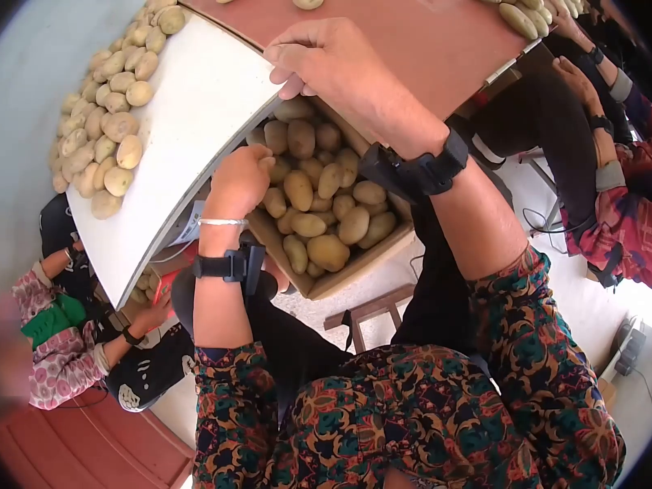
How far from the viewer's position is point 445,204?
0.627 ft

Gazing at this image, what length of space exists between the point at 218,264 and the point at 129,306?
62.5cm

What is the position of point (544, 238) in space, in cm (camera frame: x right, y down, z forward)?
(76.7, -2.3, 62.5)

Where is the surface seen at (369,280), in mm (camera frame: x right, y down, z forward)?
(128, 106, 731)

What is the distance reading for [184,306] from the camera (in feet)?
0.981

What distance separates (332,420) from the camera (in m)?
0.202

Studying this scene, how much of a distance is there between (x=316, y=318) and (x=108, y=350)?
650 millimetres

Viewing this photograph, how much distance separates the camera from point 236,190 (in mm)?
262

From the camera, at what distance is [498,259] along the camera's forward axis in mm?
182

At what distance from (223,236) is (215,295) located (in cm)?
6.5

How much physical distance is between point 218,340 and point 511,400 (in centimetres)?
30.4

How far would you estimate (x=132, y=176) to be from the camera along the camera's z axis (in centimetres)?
34.1

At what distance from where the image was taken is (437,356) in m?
0.243

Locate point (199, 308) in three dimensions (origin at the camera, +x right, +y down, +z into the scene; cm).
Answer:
(-14.5, 7.3, 25.4)

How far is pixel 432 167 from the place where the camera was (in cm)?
16.9

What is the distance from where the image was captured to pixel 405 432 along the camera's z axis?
0.167 m

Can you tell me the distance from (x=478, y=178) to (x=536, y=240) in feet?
2.502
